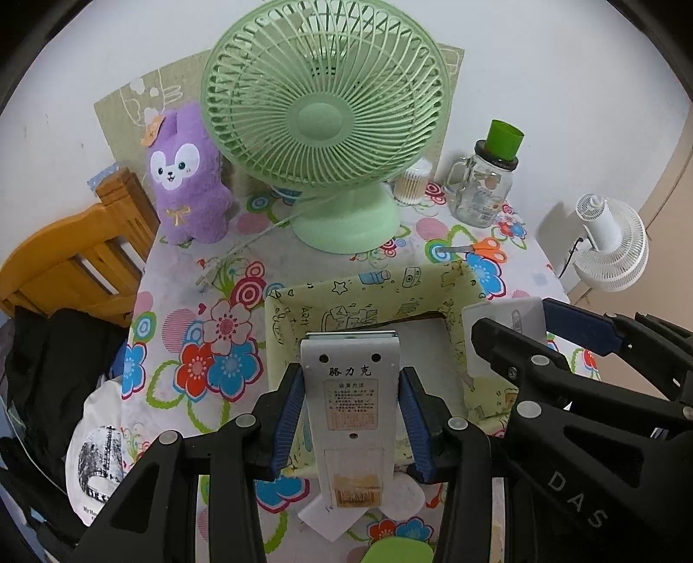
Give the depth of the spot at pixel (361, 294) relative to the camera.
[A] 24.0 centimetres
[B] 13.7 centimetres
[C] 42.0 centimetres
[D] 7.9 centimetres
A
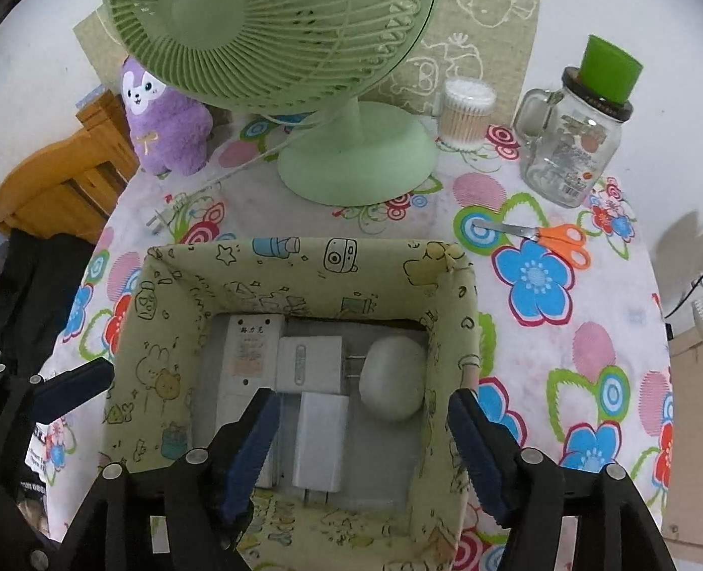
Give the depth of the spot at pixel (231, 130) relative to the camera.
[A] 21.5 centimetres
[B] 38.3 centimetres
B
